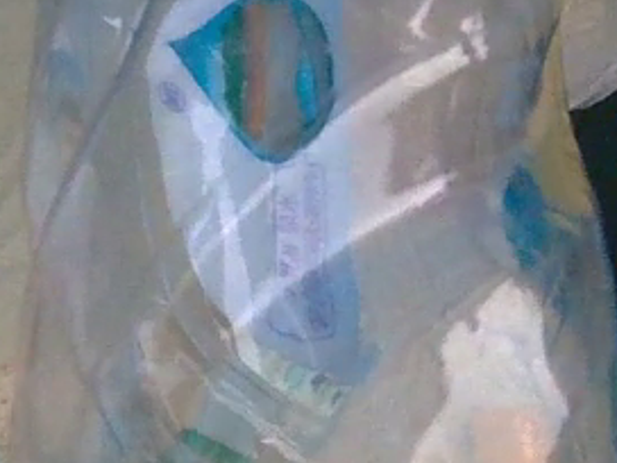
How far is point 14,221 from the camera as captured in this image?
0.257m

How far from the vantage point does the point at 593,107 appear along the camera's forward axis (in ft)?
2.257

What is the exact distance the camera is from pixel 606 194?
701mm

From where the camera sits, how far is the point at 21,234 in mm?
263

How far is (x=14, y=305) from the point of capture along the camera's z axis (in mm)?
307

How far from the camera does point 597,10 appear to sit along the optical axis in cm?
19.1

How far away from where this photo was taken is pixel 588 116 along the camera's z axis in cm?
69.1
